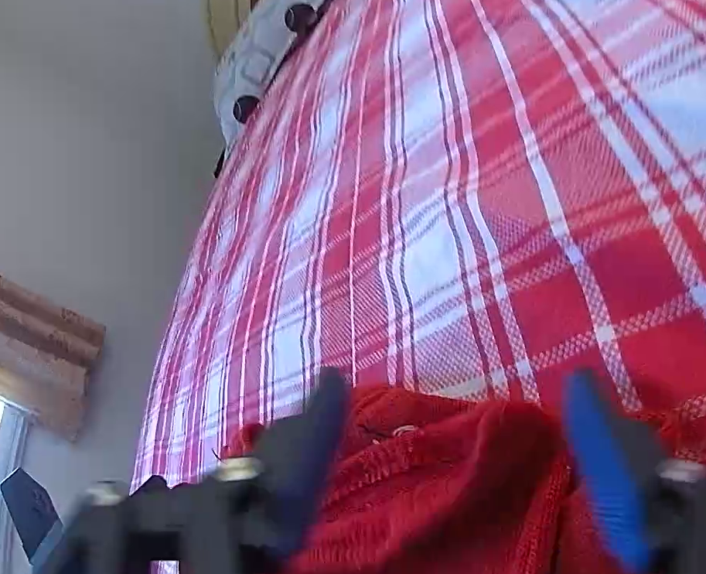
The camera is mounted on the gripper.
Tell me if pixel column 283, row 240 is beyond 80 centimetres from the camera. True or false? False
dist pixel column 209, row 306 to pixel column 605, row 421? 65.3 centimetres
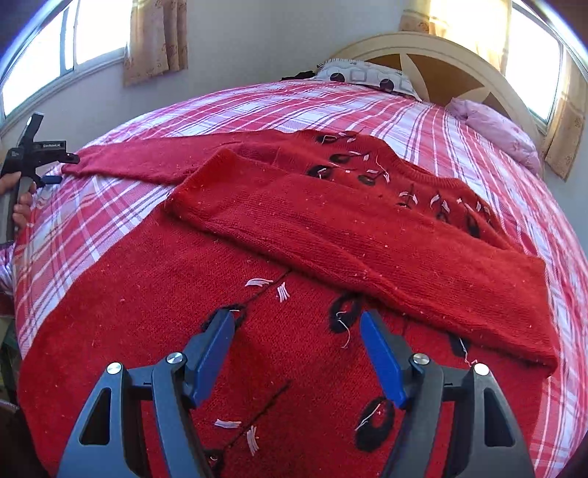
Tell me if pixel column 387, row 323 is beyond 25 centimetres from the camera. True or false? False
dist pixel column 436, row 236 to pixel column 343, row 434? 16.3 centimetres
